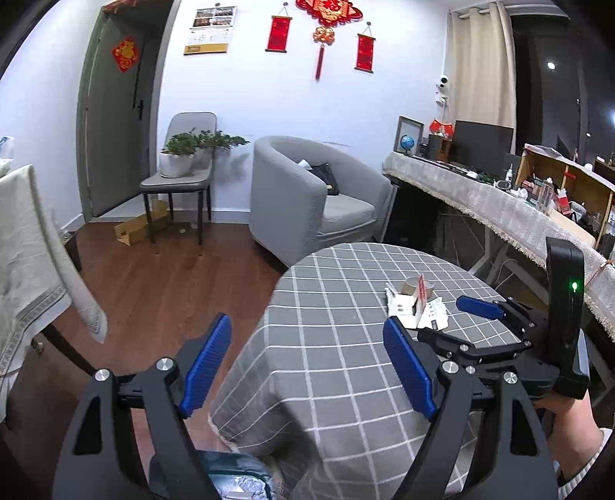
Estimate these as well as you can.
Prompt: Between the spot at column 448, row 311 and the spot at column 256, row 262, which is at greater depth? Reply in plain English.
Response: The more distant is the spot at column 256, row 262.

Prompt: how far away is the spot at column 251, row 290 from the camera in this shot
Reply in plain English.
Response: About 110.6 cm.

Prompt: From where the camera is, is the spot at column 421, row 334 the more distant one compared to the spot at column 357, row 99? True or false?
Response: false

